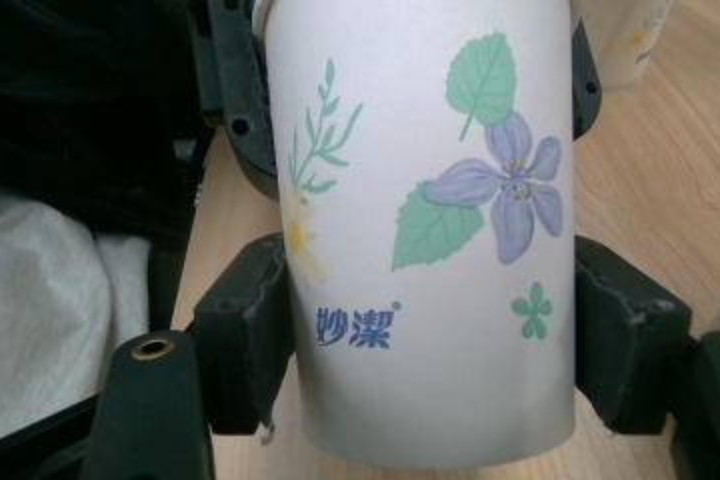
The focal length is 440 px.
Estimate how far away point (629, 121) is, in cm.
27.6
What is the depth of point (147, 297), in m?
0.287
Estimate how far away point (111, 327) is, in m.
0.263
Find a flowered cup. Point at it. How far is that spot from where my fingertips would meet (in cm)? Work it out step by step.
Where the fingertips would meet: pixel (419, 265), depth ~ 11.2 cm
Flowered cup: pixel (423, 85), depth ~ 6.8 cm
Forward = object depth - fingertip depth = 6.8 - 11.2 = -4.4 cm
Right of the fingertips ~ -0.3 cm
Down from the fingertips ~ -3.1 cm
Straight-line distance = sqrt(forward**2 + right**2 + down**2) = sqrt((-4.4)**2 + (-0.3)**2 + (-3.1)**2) = 5.4 cm
